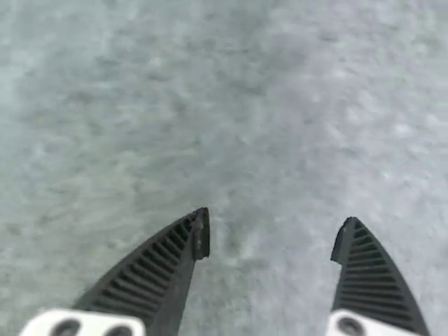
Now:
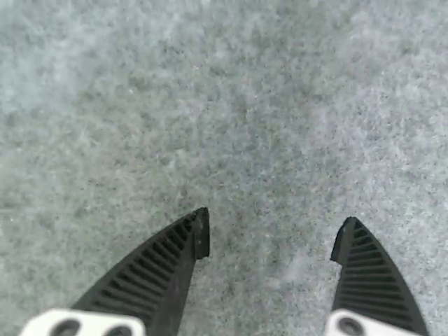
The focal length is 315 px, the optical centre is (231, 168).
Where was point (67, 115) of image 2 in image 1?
[21, 132]
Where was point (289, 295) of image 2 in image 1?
[248, 272]
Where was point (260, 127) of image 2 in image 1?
[203, 122]
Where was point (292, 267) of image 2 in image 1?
[248, 246]
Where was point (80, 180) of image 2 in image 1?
[40, 190]
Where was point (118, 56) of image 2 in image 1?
[62, 74]
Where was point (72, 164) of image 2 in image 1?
[31, 176]
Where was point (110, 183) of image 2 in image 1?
[68, 189]
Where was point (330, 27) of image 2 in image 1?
[257, 26]
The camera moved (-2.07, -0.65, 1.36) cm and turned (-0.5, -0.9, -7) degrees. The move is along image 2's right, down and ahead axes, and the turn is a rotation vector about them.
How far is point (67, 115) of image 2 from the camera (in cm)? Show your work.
Same point in image 1: (21, 132)
Lens distortion: small
Corrected for the turn = (21, 132) rotated by (0.5, 0.9, 7) degrees = (34, 105)
Disparity in x = 34 − 67 = -33 px
Pixels from centre = 34 − 231 = -197 px
Depth = (focal length × move right − pixels from centre × move ahead) / disparity = (315 × (-2.07) − (-197) × 1.36) / (-33) = (-652.05 − (-267.92)) / (-33) = -384.13 / (-33) = 11.6 cm
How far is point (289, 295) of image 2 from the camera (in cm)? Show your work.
Same point in image 1: (248, 272)
Lens distortion: small
Corrected for the turn = (248, 272) rotated by (0.5, 0.9, 7) degrees = (240, 271)
Disparity in x = 240 − 289 = -49 px
Pixels from centre = 240 − 231 = 9 px
Depth = (focal length × move right − pixels from centre × move ahead) / disparity = (315 × (-2.07) − 9 × 1.36) / (-49) = (-652.05 − 12.24) / (-49) = -664.29 / (-49) = 13.6 cm
